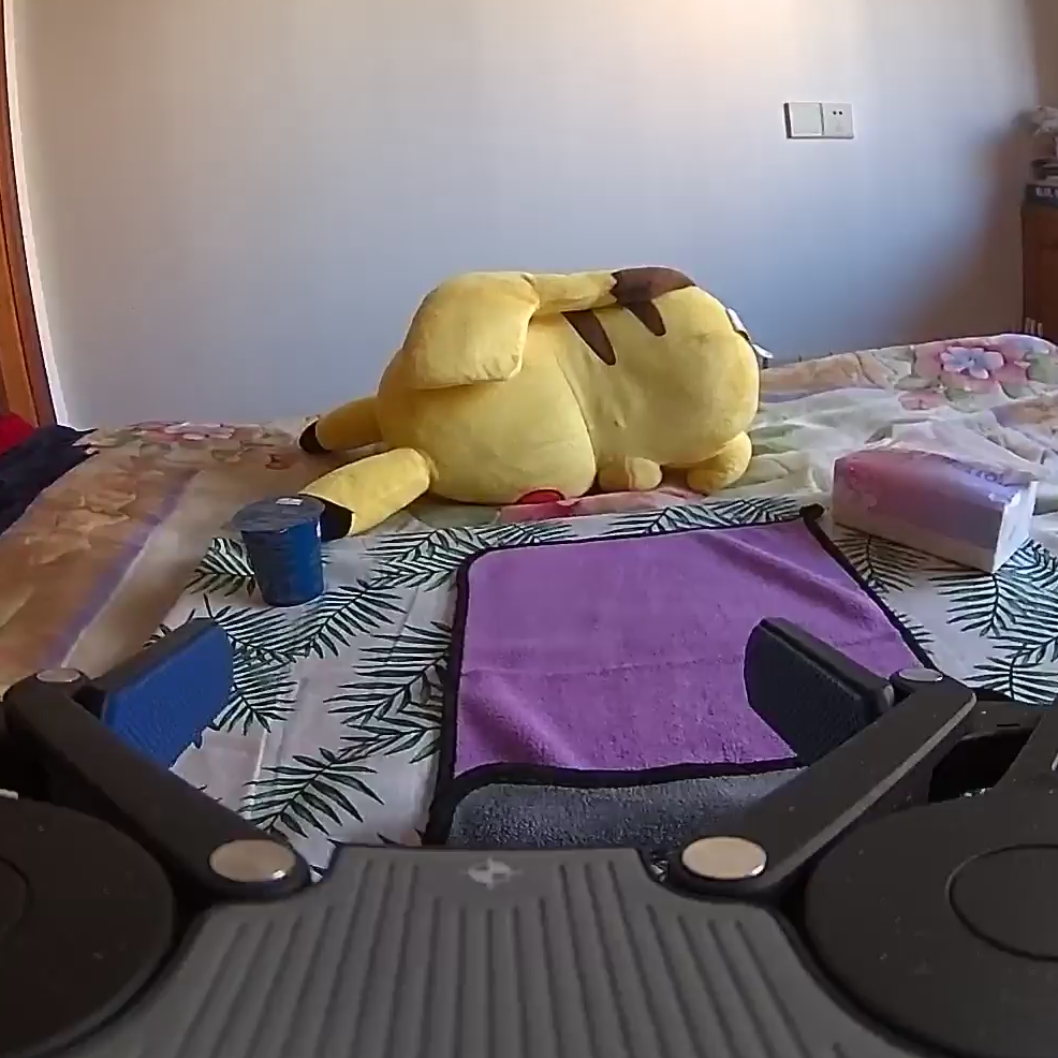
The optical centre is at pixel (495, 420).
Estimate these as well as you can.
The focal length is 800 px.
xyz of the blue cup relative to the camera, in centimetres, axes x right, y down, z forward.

-14.6, 7.6, 53.2

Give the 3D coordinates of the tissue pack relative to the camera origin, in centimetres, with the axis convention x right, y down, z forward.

31.7, 4.5, 50.7

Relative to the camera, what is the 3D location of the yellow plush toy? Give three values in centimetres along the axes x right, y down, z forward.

5.3, -4.0, 72.6

